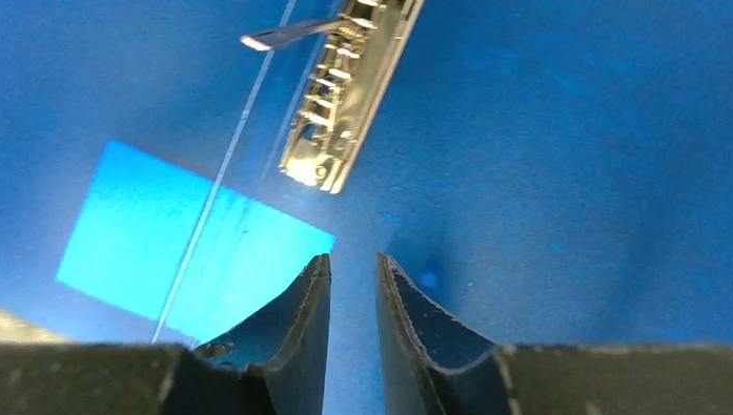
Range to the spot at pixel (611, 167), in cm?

19.1 centimeters.

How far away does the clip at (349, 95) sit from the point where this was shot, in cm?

19.8 centimeters.

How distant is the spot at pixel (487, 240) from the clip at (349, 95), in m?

0.086 meters.

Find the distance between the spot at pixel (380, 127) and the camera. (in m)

0.200 meters.

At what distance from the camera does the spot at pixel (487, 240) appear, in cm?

19.6 centimeters.

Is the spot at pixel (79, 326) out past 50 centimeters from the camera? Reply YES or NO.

NO.

